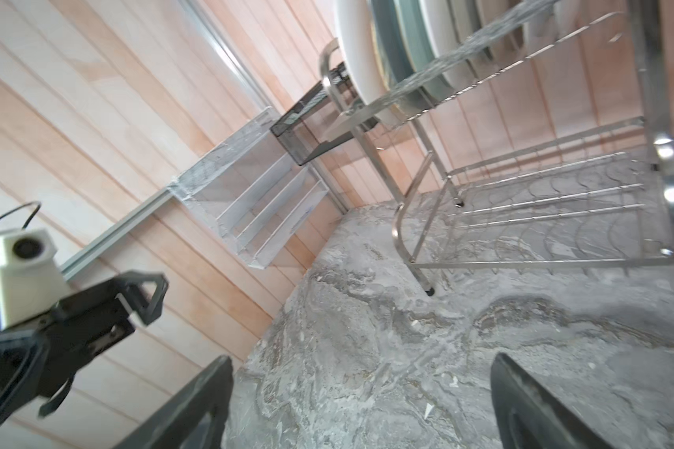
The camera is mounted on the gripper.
You're trying to reach the plate at 351,11. Move left or right?
left
In the hand cam, gripper up or down to aim squarely at the plate at 351,11?
up
If the hand keeps moving straight where it points, how far until the fingertips are level with the plate at 351,11?
27.3 centimeters
